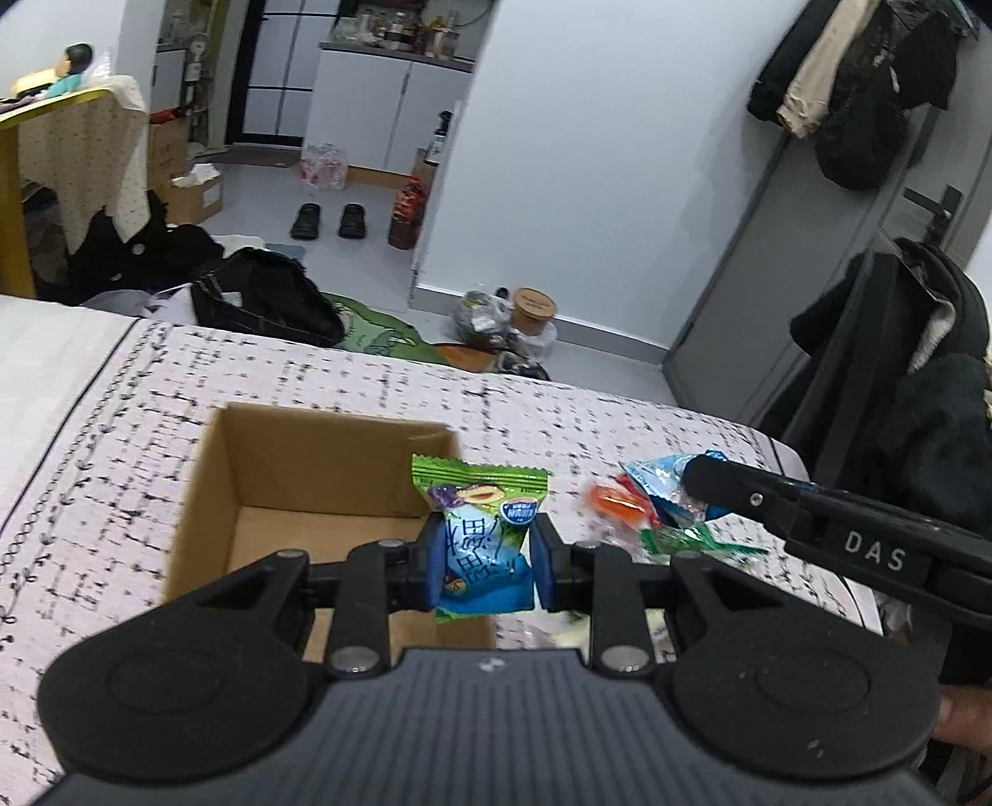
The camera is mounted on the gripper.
Prompt: If the camera pans right, does the patterned cover at (153, 387) leave the frame later or earlier than whatever is at the centre right now?
Options: earlier | later
Response: earlier

Prompt: When the cardboard box at (167, 138) is dragged toward the photo's centre, which side of it trails, left or right?
Options: right | left
Response: left

